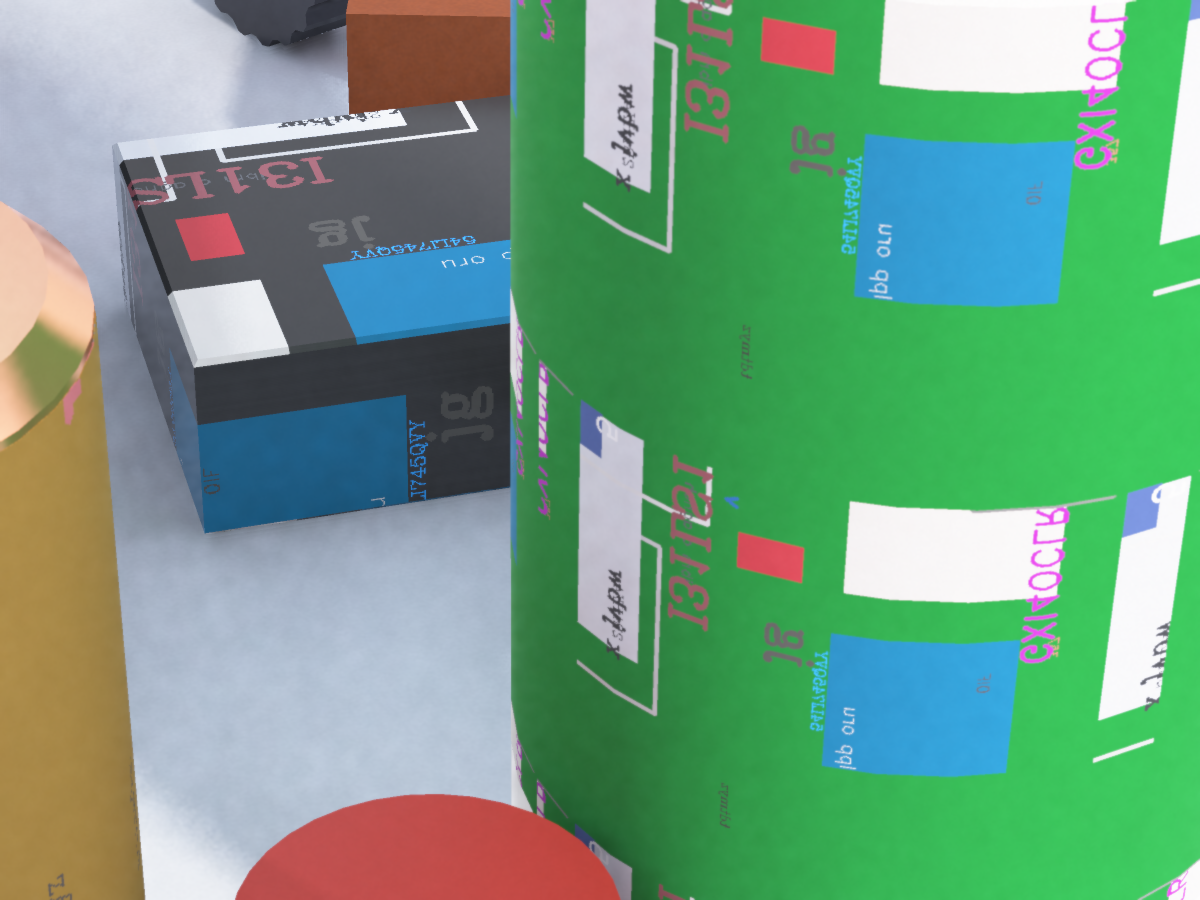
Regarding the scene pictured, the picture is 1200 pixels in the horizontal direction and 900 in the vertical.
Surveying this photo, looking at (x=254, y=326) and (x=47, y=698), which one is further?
(x=254, y=326)

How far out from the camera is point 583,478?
322 mm

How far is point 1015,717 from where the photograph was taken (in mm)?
316

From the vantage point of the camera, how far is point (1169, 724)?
32.6 cm

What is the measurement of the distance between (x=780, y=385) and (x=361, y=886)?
0.076 m

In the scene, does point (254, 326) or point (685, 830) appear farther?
point (254, 326)

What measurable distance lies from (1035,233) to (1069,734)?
60 mm

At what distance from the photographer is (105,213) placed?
559mm

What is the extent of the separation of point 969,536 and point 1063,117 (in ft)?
0.149

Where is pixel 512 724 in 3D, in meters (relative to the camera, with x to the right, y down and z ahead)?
(-0.010, 0.032, 0.367)

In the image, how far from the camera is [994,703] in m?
0.315

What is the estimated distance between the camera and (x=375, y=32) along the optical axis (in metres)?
0.539

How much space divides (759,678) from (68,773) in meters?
0.070

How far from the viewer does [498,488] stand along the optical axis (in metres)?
0.486

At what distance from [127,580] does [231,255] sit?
0.180 feet

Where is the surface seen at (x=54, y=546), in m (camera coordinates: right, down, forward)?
(-0.051, 0.009, 0.292)

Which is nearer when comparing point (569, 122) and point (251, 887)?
point (569, 122)

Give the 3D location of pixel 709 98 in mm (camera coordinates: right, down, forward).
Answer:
(10, -32, 286)

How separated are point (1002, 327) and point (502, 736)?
16.2 centimetres

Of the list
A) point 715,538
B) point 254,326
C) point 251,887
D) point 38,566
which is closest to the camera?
point 38,566

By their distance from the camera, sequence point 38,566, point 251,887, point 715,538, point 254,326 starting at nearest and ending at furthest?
point 38,566 → point 715,538 → point 251,887 → point 254,326

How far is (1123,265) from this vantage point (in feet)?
0.948

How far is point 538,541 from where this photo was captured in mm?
336
